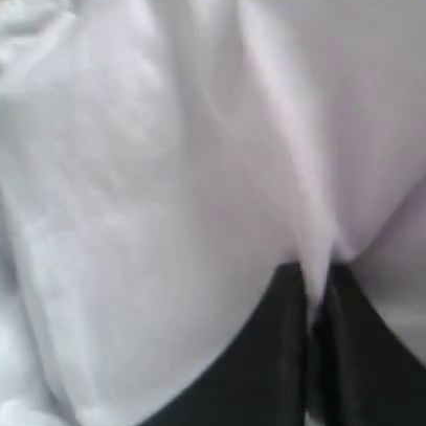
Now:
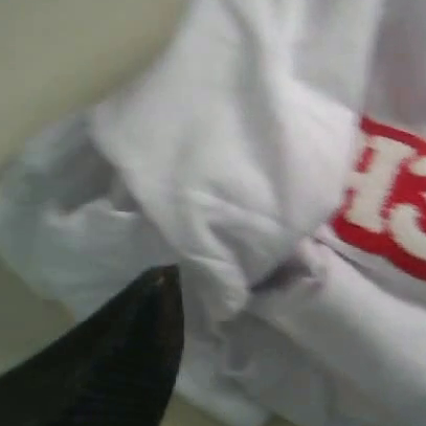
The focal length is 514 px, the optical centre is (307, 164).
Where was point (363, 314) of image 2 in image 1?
out of view
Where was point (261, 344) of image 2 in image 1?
out of view
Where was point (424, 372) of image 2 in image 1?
out of view
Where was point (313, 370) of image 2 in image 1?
out of view
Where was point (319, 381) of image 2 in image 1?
out of view
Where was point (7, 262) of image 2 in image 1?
out of view
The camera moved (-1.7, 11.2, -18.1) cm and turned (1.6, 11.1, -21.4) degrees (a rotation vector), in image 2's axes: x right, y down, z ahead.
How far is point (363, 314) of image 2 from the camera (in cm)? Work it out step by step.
Match in image 1: out of view, so can't triangulate
Depth ≈ 28.7 cm
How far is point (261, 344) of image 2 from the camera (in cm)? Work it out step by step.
Match in image 1: out of view, so can't triangulate
Depth ≈ 31.1 cm
